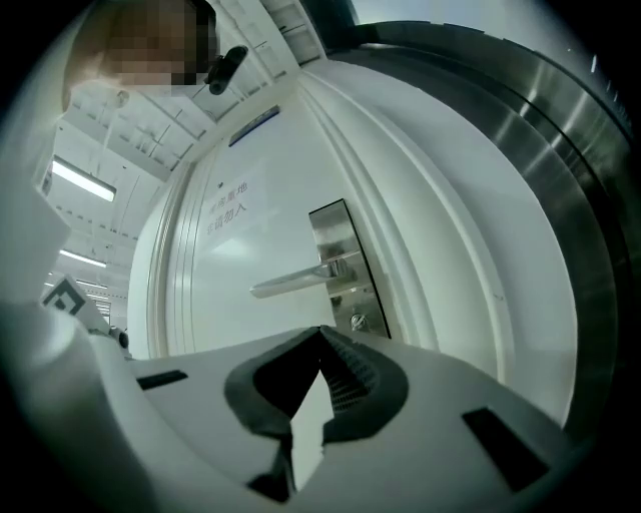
Input: Measure pixel <282, 202> to pixel <354, 159>, straight line. (Unit: millimeters)
Output: around 168mm
Input: How far is the key at <358, 322> from me, looking through this camera (millimeters)?
Output: around 188mm
Input: Work out how far pixel <250, 222> is from the camera's viewpoint. (Unit: millimeters)
Output: around 335mm
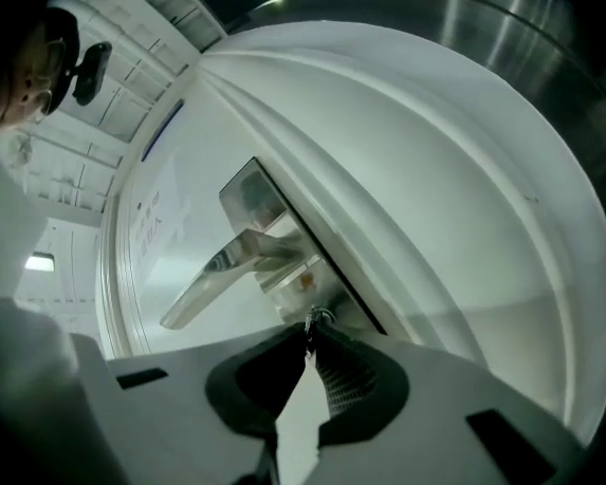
Input: Measure pixel <443, 151> to pixel <422, 227>, straight line. (Unit: millimeters)
Output: around 49mm
Input: How far is pixel <441, 198> from me, looking through this camera (millimeters)?
Output: around 70mm
Input: Work out how far pixel <198, 183> is from the camera's viewpoint. (Unit: millimeters)
Output: around 234mm
